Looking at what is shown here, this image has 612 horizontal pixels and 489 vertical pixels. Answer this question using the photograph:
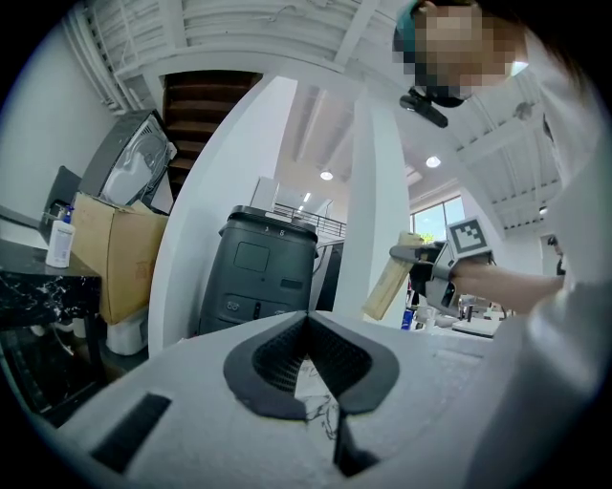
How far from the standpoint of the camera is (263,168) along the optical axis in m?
1.912

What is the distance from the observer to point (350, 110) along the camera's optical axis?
11.652ft

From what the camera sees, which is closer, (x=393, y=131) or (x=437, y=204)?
(x=393, y=131)

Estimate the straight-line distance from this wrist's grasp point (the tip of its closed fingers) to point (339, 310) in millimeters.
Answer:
563

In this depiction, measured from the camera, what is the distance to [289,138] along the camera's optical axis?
185.61 inches

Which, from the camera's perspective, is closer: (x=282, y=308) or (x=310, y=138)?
(x=282, y=308)

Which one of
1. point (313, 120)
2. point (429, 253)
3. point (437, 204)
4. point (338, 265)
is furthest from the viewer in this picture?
point (437, 204)

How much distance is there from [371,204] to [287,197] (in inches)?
242.37

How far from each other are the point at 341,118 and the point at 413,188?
4.097m

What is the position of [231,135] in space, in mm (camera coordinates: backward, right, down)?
(-691, -441, -633)

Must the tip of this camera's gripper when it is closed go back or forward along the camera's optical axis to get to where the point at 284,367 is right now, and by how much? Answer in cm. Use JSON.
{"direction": "back", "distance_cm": 3.6}

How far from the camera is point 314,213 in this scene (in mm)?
6786

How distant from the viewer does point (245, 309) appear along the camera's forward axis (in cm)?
61.9

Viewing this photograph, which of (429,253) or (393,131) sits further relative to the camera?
(393,131)

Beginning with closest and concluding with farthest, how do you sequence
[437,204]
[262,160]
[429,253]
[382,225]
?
[429,253] → [382,225] → [262,160] → [437,204]

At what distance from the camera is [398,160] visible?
2.051 feet

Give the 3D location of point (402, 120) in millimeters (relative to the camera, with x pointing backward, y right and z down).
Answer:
(-3214, 2999, -3764)

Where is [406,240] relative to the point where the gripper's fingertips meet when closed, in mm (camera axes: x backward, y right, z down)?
(-174, 217, -55)

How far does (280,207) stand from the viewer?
20.553 ft

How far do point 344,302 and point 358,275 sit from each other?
0.452 feet

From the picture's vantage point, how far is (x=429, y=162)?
12.979 feet

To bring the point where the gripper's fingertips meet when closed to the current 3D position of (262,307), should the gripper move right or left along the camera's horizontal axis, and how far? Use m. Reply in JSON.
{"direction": "left", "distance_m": 0.217}

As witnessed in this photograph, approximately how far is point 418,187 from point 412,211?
1.287 meters

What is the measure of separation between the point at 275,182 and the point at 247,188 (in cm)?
59.0

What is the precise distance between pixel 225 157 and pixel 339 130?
203.29 inches

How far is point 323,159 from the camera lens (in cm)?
544.0

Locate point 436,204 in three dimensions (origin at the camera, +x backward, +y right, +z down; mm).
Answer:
(-4835, 5576, -1548)
